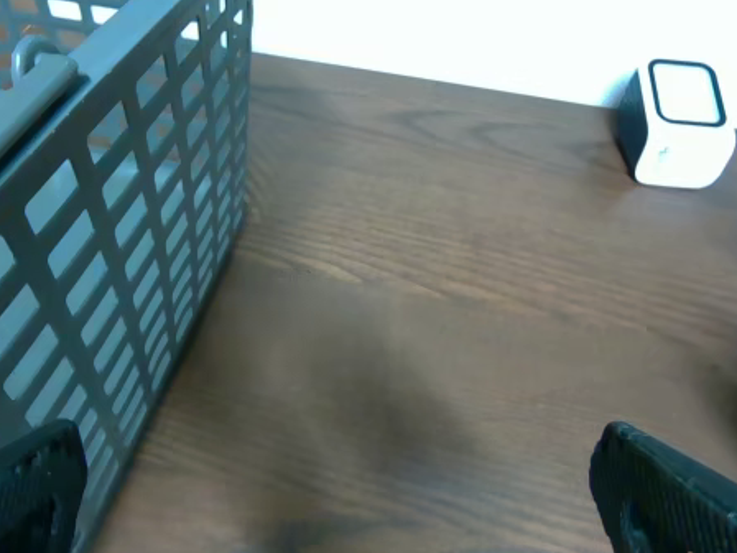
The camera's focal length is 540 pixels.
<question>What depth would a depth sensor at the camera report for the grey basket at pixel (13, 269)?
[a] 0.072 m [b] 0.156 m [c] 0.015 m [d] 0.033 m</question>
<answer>[b] 0.156 m</answer>
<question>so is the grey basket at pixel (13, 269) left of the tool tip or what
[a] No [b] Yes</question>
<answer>[b] Yes</answer>
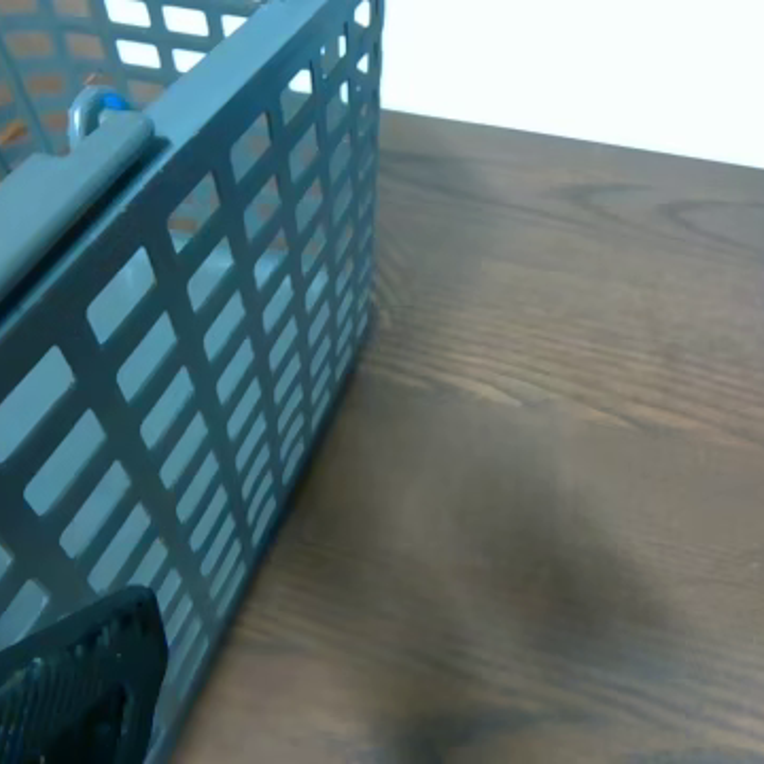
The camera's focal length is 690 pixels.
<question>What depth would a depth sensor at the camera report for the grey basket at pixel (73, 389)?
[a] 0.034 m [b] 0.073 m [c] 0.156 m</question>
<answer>[c] 0.156 m</answer>
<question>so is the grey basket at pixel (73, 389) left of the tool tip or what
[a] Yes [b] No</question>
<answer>[a] Yes</answer>
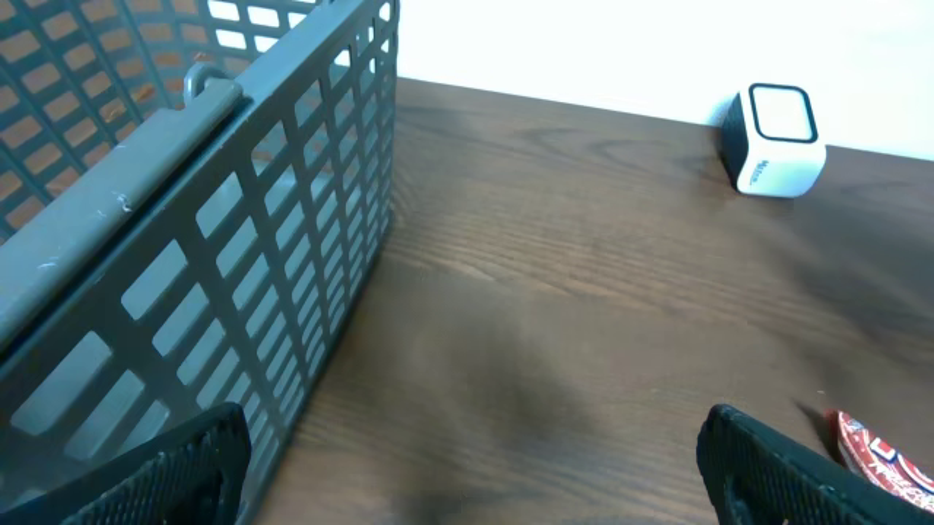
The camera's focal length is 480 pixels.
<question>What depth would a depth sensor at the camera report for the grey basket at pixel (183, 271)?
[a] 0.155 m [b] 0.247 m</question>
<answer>[a] 0.155 m</answer>
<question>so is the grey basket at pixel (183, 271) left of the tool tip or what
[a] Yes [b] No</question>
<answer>[a] Yes</answer>
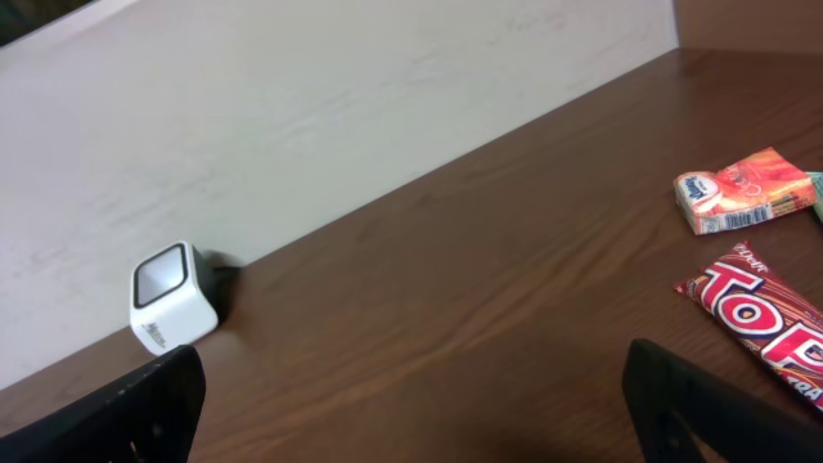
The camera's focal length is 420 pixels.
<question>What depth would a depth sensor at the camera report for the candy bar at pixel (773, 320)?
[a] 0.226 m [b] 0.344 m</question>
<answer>[a] 0.226 m</answer>
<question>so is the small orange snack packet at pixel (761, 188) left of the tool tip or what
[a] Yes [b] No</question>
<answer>[b] No</answer>
